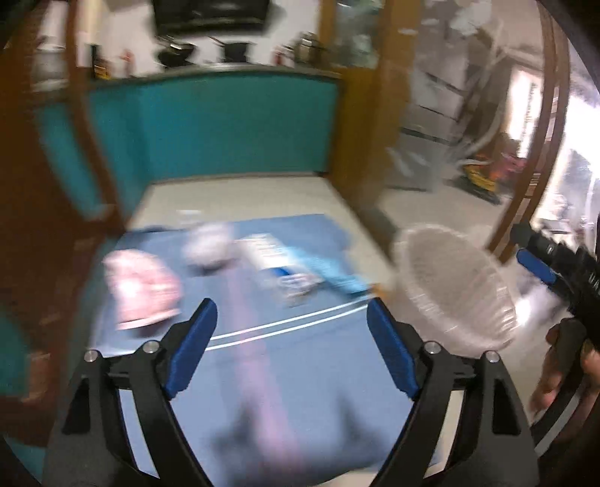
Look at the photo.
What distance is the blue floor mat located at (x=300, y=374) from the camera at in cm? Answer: 22.1 centimetres from the camera.
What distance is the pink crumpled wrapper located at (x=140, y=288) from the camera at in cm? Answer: 25.7 centimetres from the camera.
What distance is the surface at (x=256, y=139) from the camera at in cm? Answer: 138.7 centimetres from the camera.
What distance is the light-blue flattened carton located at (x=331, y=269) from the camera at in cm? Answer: 31.5 centimetres from the camera.
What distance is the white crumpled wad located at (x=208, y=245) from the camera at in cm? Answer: 31.7 centimetres from the camera.
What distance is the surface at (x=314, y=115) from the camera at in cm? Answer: 136.2 centimetres from the camera.
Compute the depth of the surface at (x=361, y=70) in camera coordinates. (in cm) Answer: Around 100.7 centimetres.
